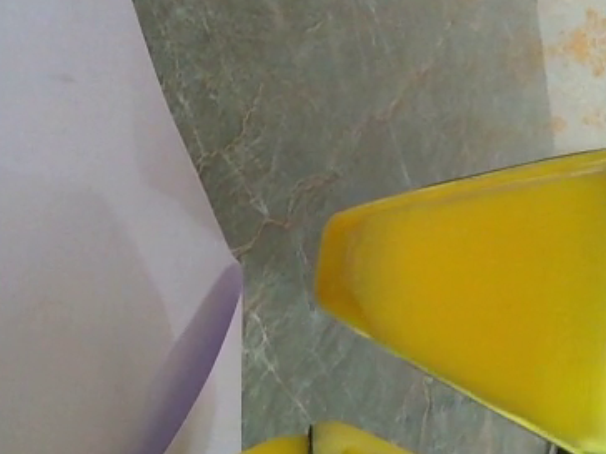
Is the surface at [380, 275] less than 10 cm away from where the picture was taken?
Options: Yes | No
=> Yes
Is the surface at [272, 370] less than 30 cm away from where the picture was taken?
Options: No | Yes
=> Yes
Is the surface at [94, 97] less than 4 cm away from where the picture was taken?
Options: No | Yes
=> No
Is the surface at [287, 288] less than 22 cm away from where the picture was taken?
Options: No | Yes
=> Yes
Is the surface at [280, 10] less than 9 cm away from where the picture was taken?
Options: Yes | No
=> No
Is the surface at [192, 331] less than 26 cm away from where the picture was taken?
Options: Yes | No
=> Yes
